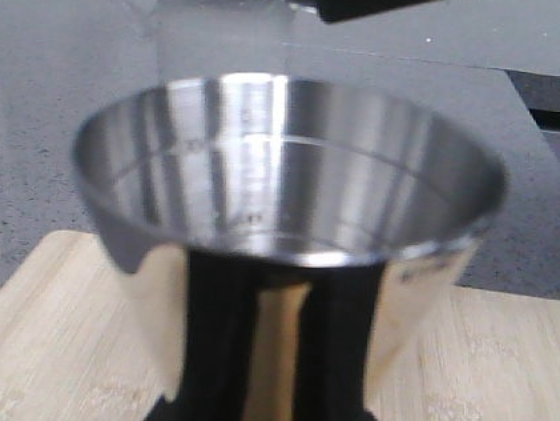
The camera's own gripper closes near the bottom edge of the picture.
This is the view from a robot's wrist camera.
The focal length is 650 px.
Q: in the gripper's own frame, how should the end effector translate to align with the jigger near (287, 221)? Reply in plain English. -> Roughly 0.004 m to the right and 0.040 m up.
